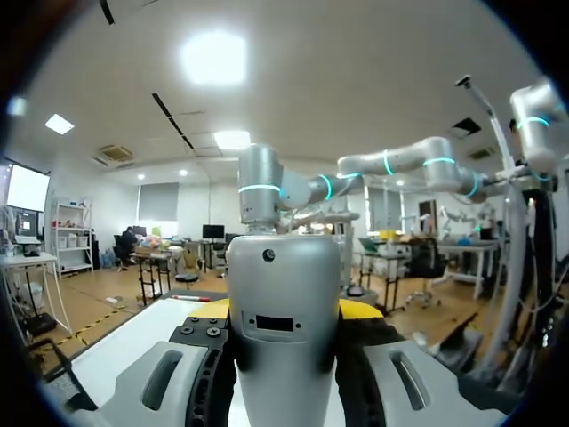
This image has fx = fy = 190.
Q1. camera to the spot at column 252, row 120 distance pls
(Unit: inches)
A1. Somewhere near 99.2in.

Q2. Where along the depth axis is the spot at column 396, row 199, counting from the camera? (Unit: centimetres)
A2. Approximately 461.2cm.

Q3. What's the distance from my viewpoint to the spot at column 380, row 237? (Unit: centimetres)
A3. The spot at column 380, row 237 sits about 466.3cm away.

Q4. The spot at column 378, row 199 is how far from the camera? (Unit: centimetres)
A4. Around 472.5cm.

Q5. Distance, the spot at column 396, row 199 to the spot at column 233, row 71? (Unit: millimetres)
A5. Roughly 4862mm.

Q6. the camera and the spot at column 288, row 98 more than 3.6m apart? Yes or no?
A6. no

